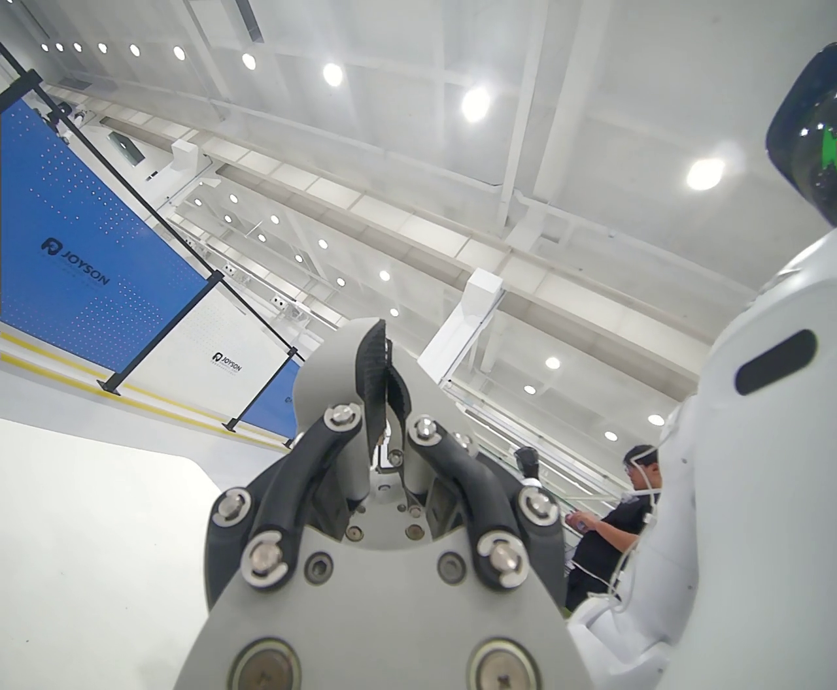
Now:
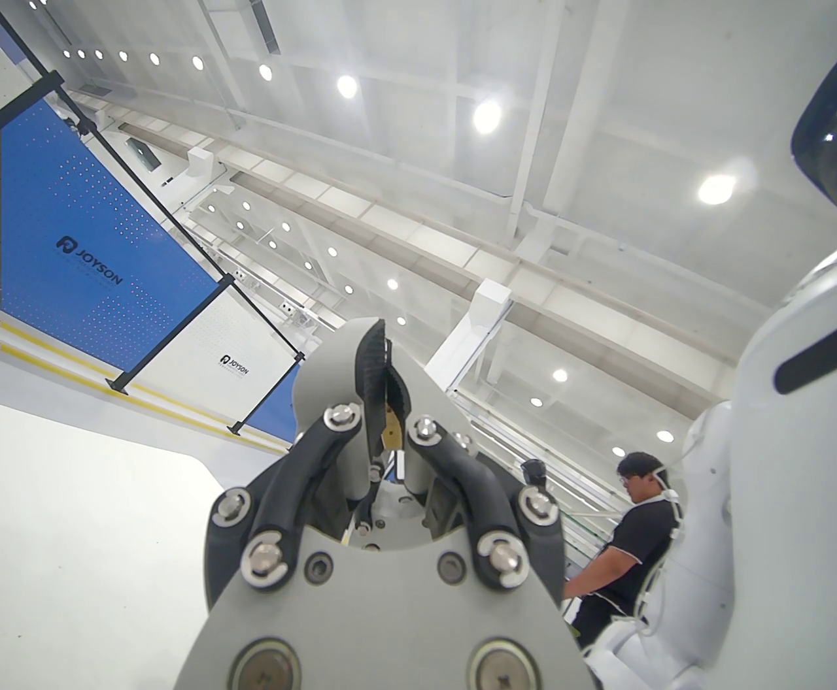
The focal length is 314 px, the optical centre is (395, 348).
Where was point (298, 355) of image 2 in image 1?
[291, 350]
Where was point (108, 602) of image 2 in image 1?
[110, 606]
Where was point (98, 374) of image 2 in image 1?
[89, 375]
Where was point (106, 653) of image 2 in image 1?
[110, 655]
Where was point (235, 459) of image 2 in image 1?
[231, 456]
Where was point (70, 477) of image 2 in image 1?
[66, 486]
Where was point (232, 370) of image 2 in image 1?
[225, 367]
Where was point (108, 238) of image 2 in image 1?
[93, 237]
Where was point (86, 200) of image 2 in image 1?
[69, 200]
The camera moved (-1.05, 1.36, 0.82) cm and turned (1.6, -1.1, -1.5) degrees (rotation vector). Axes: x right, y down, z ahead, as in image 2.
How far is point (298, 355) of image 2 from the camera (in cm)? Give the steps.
Same point in image 1: (291, 350)
Lens distortion: small
Corrected for the turn = (291, 350) rotated by (-1.6, 1.1, 1.5) degrees = (297, 356)
Disparity in x = 297 - 298 = -1 px, too small to triangulate
Estimated depth ≈ 371.4 cm
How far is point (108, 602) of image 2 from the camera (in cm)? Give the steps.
Same point in image 1: (110, 606)
Lens distortion: too large to triangulate
Estimated depth ≈ 26.7 cm
